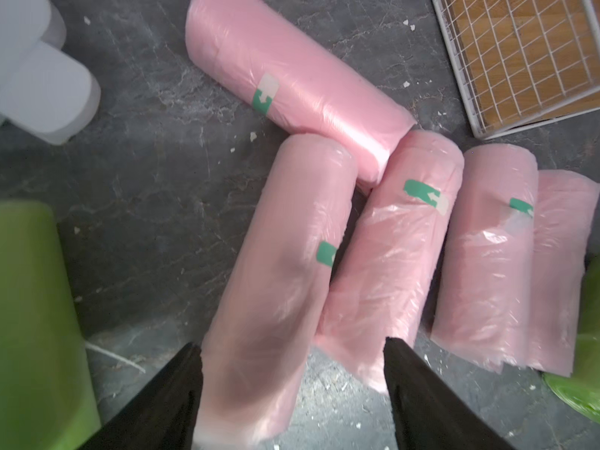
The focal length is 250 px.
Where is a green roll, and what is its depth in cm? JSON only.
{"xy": [14, 388], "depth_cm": 9.3}
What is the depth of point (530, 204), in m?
0.165
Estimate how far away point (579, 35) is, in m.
0.151
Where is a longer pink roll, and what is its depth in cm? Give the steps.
Pixel: (483, 297)
Edges: (476, 363), (509, 145)
Apparent size = sqrt((509 - 476)^2 + (363 - 145)^2) = 220 px
Physical size: about 13.6 cm
Depth = focal length * physical size / apparent size = 250 * 13.6 / 220 = 15.5 cm
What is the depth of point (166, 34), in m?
0.160
